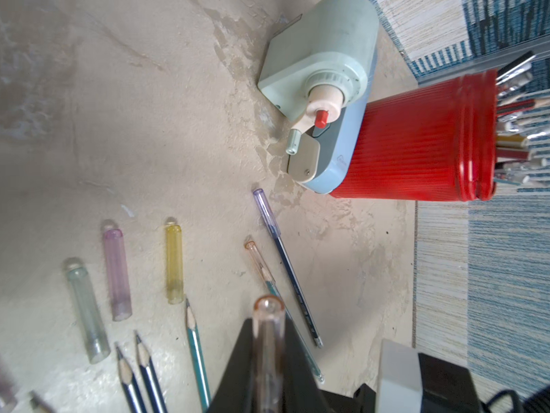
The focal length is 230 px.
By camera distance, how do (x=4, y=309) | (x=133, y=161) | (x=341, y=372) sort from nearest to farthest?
(x=4, y=309), (x=133, y=161), (x=341, y=372)

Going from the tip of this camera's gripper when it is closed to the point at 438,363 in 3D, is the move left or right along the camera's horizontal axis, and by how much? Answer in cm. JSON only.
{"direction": "right", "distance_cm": 9.9}

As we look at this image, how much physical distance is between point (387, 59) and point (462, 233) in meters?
0.44

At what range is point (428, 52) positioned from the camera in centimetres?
53.6

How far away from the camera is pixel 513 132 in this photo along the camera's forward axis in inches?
6.67

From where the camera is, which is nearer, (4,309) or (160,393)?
(4,309)

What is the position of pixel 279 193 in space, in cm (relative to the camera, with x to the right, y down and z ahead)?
(0.4, -1.2, 22.9)

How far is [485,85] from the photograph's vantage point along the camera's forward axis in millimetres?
177

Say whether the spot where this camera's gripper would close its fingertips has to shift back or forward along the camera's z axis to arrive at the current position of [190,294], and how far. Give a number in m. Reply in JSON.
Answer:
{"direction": "forward", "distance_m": 0.068}

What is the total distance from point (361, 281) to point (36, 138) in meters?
0.38

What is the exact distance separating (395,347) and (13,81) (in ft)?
0.81

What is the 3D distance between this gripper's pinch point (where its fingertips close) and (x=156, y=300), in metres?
0.09

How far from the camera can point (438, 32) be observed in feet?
1.58

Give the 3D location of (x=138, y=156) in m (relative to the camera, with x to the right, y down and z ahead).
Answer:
(-0.084, -0.029, 0.139)

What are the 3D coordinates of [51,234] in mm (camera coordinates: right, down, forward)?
(-111, 13, 113)

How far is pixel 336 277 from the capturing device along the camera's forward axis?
311 mm

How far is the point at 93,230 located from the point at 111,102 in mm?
68

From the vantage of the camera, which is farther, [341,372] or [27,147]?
[341,372]

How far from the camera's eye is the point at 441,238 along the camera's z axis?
2.015 ft

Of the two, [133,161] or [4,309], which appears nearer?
[4,309]

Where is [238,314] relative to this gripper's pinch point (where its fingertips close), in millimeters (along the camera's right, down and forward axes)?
(-29, 36, 98)

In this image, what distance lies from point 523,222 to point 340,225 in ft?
1.63

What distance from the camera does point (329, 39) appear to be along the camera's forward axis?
15.8 centimetres

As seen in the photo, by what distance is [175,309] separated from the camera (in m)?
0.16

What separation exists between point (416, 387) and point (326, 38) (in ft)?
0.68

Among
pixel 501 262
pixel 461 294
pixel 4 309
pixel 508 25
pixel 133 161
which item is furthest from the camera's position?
pixel 461 294

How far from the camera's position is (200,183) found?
16.9 cm
